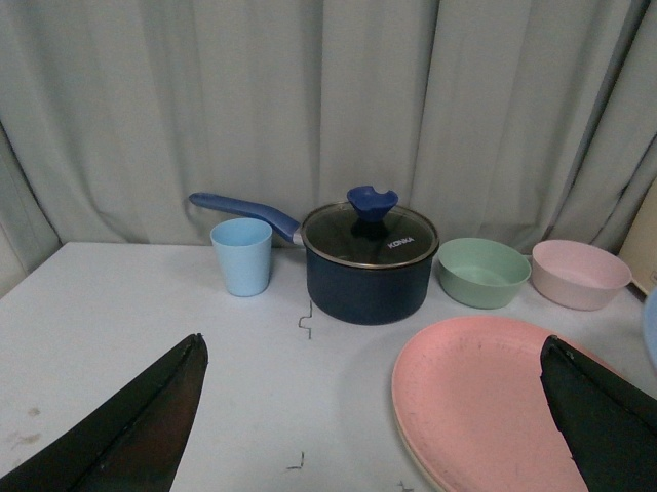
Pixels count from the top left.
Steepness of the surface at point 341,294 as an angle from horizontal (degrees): 85
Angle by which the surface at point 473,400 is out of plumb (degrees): 89
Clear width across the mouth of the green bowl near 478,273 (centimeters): 11
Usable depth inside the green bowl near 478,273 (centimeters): 4
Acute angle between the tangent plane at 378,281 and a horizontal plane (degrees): 83
